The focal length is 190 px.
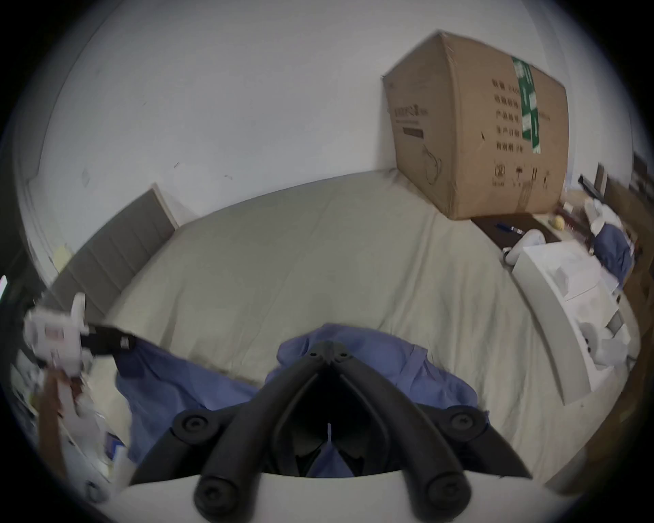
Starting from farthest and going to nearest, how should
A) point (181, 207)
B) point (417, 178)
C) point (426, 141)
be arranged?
point (181, 207), point (417, 178), point (426, 141)

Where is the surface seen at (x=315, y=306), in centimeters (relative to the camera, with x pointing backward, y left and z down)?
(-33.3, 1.9, 7.8)

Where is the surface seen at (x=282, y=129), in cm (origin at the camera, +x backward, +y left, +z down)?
(-81.6, 22.3, -66.6)

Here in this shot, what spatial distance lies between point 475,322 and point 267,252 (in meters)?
0.49

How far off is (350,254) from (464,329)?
0.27 meters

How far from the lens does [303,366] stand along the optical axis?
8.0 centimetres

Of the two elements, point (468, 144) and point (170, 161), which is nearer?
point (468, 144)

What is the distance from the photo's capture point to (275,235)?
1.892 ft

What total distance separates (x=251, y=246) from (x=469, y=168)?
2.082ft

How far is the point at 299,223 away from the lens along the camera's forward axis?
1.958ft

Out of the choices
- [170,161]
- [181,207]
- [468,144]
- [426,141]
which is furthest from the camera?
[181,207]

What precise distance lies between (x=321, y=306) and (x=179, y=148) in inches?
50.27

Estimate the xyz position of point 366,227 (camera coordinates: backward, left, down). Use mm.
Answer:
(-493, -103, -89)

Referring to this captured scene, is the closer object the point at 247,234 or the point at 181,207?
the point at 247,234

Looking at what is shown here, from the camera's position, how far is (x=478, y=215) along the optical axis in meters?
0.42

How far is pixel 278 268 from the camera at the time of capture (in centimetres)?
44.6

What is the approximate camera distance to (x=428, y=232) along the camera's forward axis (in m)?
0.42

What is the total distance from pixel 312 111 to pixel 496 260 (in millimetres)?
957

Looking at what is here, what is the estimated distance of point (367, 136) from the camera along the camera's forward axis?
0.83 metres

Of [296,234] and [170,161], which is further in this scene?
[170,161]

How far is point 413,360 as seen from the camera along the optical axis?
0.20 meters

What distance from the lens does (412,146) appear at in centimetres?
60.6

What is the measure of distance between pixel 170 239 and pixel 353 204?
112.4 centimetres
